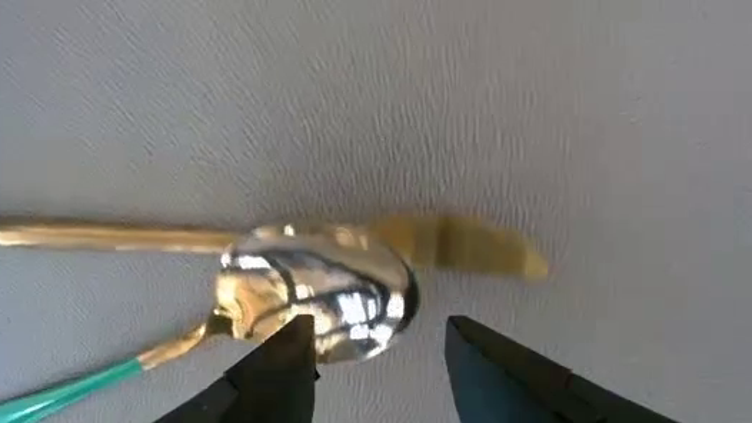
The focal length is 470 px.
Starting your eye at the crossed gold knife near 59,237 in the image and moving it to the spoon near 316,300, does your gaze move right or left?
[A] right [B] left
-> A
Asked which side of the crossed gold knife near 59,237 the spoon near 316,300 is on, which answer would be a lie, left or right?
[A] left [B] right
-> A
